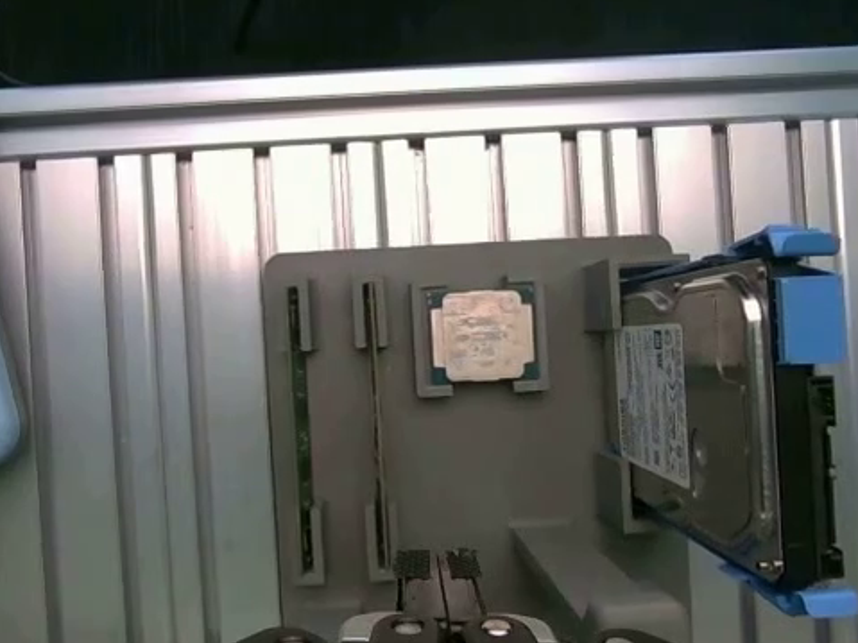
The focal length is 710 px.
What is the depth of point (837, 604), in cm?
20.0
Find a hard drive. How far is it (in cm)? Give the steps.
Location: (726, 421)
Edge pixels: (718, 258), (735, 564)
Apparent size = sqrt((735 - 718)^2 + (564 - 258)^2) = 306 px
Actual size ≈ 10.3 cm
Depth = focal length * actual size / apparent size = 710 * 10.3 / 306 = 23.9 cm
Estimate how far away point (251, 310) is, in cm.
36.0
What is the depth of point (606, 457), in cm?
33.7
